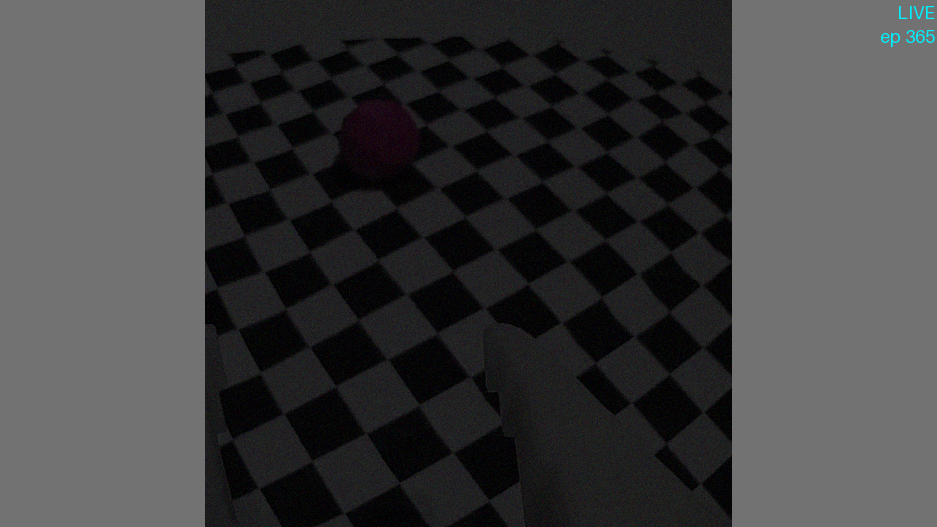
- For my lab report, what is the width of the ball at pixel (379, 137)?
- Around 3.4 centimeters across.
